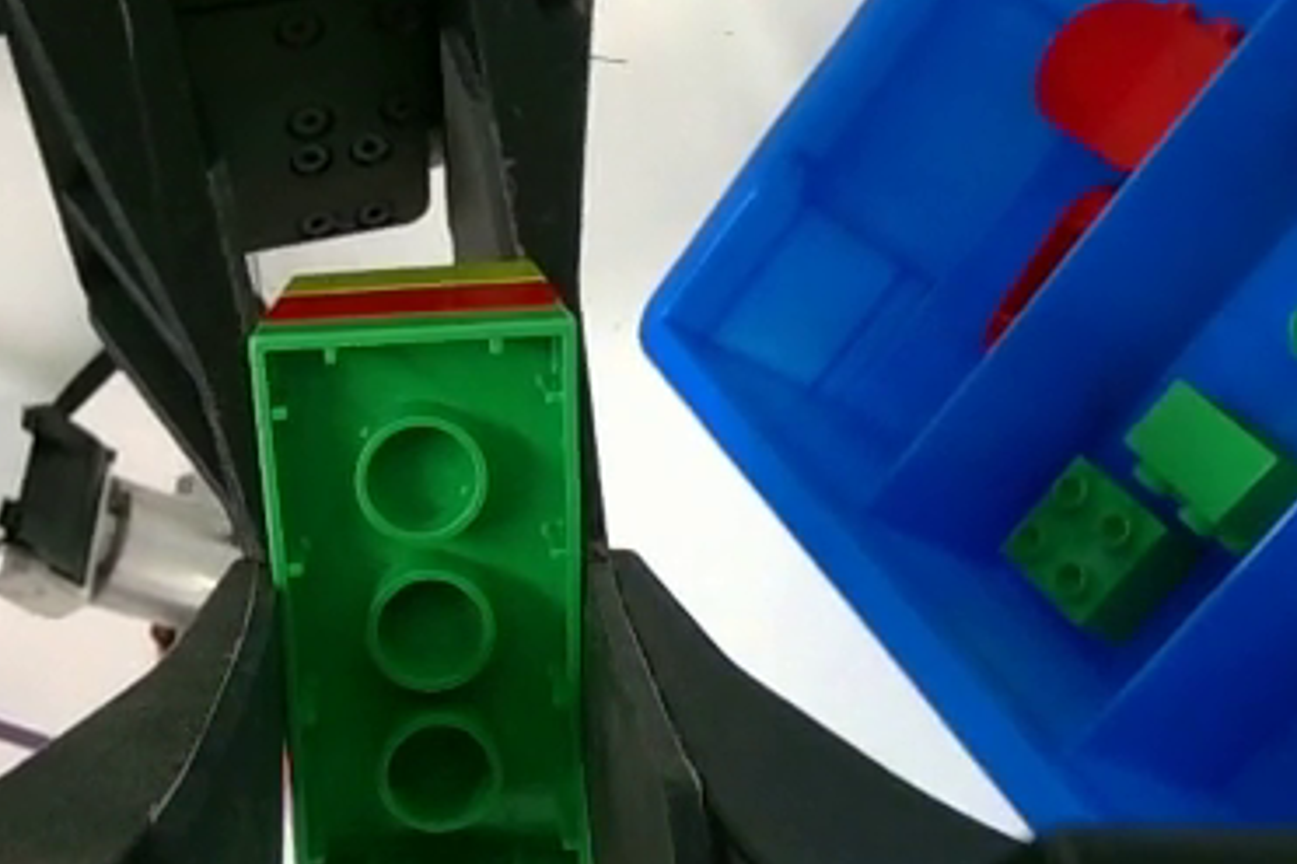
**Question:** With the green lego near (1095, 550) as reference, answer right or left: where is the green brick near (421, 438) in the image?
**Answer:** Left.

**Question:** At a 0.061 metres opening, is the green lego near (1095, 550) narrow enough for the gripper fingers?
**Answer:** Yep.

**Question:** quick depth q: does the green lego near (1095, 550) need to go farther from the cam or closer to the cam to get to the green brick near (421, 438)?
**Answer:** Closer.

